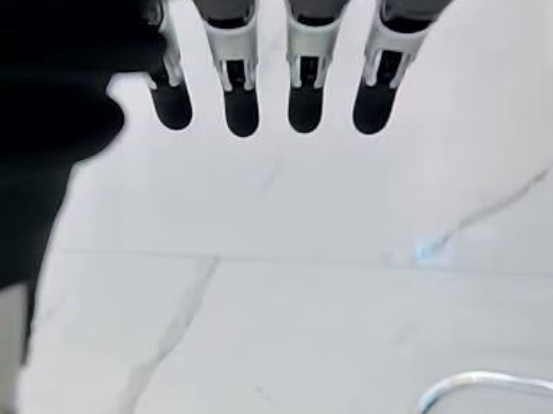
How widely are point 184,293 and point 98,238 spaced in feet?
0.739

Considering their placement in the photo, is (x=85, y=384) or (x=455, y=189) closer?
(x=455, y=189)

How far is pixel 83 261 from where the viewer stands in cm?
91.8

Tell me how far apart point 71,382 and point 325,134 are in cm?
72.4

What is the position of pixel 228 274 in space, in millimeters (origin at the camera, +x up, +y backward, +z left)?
(-119, -791, 84)

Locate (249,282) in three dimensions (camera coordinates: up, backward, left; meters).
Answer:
(-0.129, -0.777, 0.047)

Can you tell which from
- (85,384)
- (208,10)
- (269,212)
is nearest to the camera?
(208,10)

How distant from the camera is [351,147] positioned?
0.720 meters

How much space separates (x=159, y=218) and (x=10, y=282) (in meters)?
0.797

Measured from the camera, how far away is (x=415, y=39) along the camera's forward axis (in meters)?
0.142

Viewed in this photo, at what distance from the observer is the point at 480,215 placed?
2.165 feet

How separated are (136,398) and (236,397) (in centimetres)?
21.9

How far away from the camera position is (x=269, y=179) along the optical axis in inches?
30.15

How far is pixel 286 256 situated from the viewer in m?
0.753

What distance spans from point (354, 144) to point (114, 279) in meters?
0.531

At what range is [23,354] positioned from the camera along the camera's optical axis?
0.261 ft

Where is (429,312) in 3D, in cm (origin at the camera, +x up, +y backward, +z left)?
(-15.4, -67.9, -22.2)

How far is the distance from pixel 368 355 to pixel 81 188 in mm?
641

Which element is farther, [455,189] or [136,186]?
[136,186]

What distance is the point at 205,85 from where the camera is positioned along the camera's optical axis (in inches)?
31.89

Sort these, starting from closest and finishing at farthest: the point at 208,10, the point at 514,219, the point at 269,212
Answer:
the point at 208,10, the point at 514,219, the point at 269,212

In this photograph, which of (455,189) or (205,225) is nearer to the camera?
(455,189)

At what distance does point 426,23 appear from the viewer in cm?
13.2
